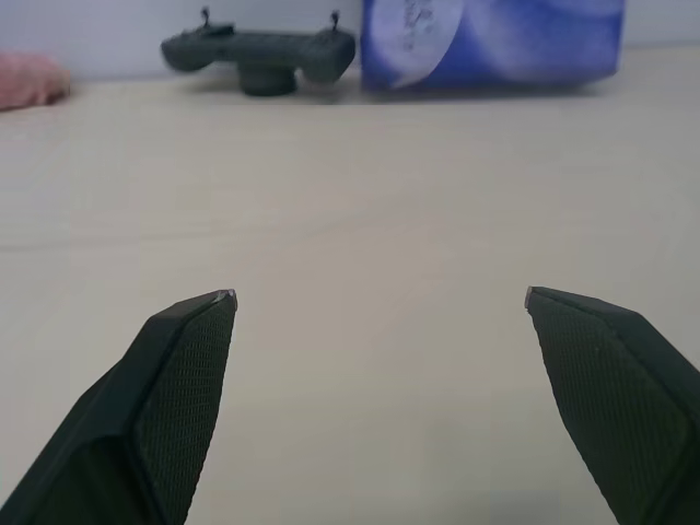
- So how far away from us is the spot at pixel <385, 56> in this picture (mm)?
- approximately 405 mm
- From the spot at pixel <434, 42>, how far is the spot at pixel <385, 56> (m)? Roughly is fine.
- approximately 0.05 m
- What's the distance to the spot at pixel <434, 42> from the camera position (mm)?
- approximately 403 mm
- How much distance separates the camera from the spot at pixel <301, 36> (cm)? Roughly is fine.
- approximately 43 cm
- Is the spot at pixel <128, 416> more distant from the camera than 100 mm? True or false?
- false
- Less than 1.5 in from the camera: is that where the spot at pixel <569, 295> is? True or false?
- false
